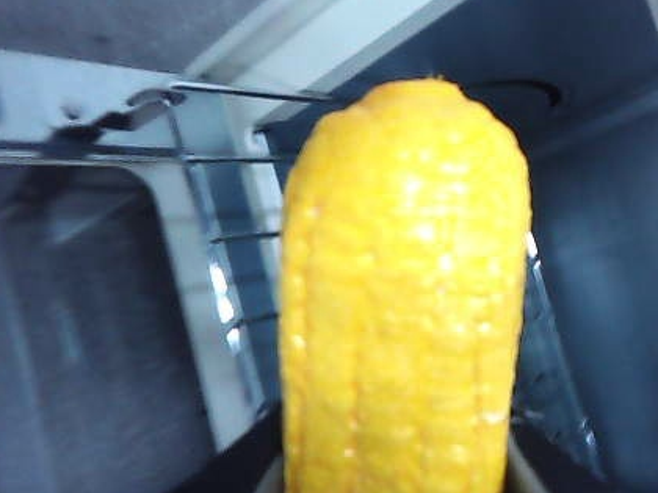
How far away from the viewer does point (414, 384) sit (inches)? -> around 3.8 inches
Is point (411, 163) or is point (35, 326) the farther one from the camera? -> point (35, 326)
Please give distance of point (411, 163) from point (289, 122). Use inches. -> around 6.5 inches
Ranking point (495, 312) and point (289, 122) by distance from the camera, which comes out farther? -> point (289, 122)
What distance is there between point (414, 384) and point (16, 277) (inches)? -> around 6.7 inches
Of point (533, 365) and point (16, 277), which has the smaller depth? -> point (16, 277)
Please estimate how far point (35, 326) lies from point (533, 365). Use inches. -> around 11.9 inches
